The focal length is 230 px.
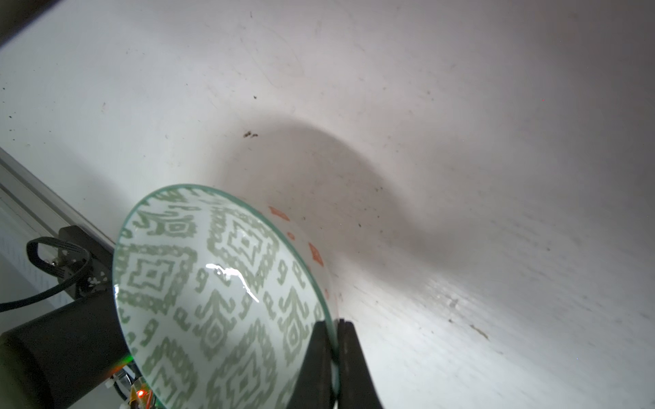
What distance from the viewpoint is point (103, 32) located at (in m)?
0.158

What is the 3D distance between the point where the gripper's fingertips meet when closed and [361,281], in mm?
40

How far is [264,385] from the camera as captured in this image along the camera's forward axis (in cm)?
12.1

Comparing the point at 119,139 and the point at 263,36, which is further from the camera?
the point at 119,139

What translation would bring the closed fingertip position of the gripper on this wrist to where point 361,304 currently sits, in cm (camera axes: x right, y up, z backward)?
(1.8, -0.3, -3.7)

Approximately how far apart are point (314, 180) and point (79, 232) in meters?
0.235

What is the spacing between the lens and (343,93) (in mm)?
113

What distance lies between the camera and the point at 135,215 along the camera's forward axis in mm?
107

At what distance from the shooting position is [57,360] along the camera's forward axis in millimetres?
151

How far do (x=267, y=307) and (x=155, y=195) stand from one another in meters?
0.081

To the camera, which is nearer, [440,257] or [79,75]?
[440,257]

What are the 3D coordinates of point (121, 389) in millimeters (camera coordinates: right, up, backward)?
(-179, -150, -198)

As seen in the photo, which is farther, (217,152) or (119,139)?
(119,139)

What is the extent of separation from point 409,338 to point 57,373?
0.736ft

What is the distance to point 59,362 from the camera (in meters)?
0.151

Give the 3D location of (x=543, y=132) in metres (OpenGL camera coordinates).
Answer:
(0.085, 0.026, -0.091)

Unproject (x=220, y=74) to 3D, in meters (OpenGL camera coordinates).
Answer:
(-0.063, 0.070, -0.133)

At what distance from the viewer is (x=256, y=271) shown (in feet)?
0.446

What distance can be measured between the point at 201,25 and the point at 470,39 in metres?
0.140

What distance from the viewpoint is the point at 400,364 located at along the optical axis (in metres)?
0.131

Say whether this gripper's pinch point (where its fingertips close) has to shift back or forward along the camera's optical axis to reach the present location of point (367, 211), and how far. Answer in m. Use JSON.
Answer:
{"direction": "forward", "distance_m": 0.025}

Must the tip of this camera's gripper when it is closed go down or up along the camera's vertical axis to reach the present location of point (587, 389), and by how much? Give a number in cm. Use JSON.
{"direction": "down", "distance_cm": 2.7}

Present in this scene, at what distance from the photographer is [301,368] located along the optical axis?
7.0cm

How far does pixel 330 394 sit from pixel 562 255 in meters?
0.107

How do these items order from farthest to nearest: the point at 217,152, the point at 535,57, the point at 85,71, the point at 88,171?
1. the point at 88,171
2. the point at 85,71
3. the point at 217,152
4. the point at 535,57

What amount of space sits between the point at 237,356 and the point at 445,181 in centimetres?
14.2

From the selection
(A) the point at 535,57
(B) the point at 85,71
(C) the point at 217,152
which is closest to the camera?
(A) the point at 535,57
